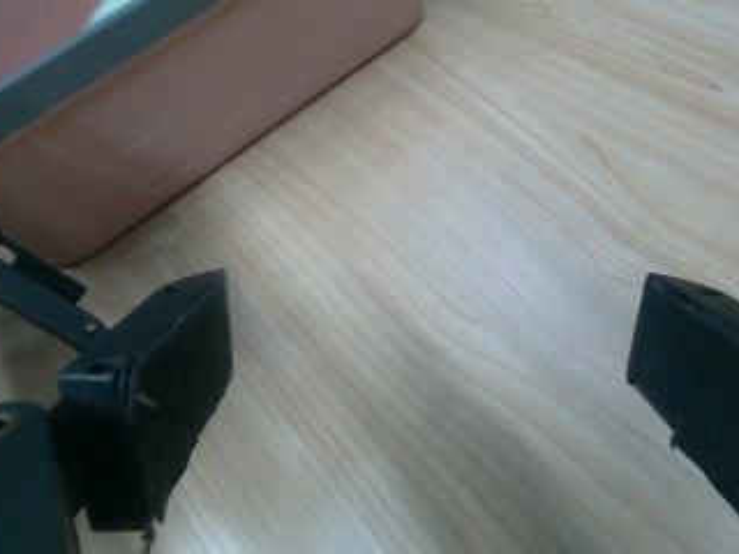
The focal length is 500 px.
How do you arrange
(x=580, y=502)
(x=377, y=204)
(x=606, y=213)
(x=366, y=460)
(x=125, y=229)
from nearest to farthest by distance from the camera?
(x=580, y=502)
(x=366, y=460)
(x=606, y=213)
(x=377, y=204)
(x=125, y=229)

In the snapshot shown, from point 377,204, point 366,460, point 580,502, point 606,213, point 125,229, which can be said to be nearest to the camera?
point 580,502

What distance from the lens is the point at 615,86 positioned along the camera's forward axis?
0.23 meters

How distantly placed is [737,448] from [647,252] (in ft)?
0.43

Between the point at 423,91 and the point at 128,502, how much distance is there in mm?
232

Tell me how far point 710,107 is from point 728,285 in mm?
88

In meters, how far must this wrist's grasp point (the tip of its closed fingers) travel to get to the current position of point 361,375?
0.08

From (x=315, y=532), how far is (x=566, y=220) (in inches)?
5.86

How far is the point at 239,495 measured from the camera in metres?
0.18

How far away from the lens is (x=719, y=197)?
0.19m

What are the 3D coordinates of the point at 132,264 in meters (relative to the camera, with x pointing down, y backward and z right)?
(-0.006, -0.239, -0.112)

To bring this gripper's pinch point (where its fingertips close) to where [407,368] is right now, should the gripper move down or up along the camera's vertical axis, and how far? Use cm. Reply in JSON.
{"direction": "down", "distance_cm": 2.7}

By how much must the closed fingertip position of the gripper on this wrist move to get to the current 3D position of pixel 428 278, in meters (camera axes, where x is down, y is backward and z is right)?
(-0.006, -0.089, 0.012)

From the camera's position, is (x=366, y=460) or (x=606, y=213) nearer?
(x=366, y=460)

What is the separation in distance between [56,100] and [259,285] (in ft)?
0.33

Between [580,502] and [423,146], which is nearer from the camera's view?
[580,502]

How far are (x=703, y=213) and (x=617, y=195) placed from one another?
31mm

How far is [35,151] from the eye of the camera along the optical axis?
7.59 inches

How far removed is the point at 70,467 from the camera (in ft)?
0.21

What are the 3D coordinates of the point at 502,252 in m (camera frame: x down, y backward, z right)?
(-0.010, -0.200, 0.053)

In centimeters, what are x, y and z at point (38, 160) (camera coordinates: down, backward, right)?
(-4.5, -19.5, -12.8)

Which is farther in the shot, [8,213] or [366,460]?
[8,213]

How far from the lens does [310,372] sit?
19.3 centimetres

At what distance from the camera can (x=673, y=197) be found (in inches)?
7.68

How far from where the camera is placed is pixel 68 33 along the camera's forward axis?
329 millimetres

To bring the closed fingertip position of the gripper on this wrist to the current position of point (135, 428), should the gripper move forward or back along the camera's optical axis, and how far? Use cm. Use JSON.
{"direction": "back", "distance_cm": 4.8}

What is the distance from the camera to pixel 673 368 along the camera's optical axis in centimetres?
8.4
